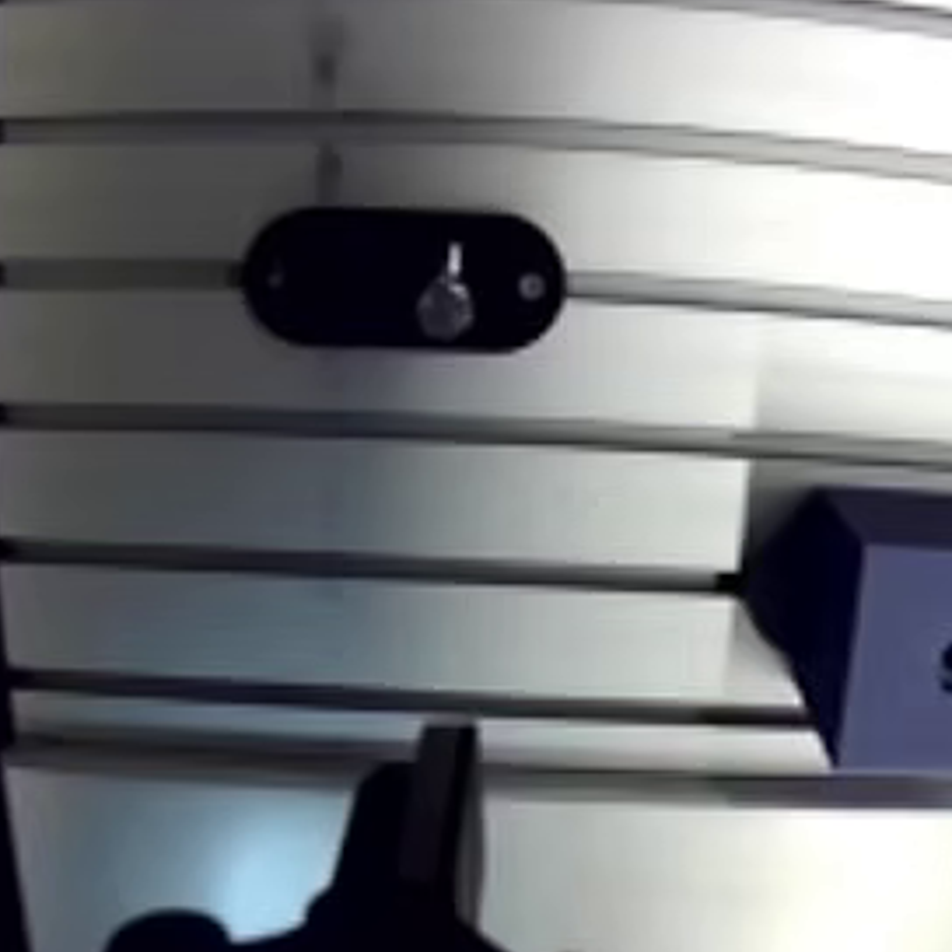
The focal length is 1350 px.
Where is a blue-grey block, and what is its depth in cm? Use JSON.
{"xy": [911, 586], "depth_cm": 39.4}
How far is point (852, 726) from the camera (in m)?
0.41
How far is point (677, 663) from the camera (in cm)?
47.4
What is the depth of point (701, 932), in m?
0.50
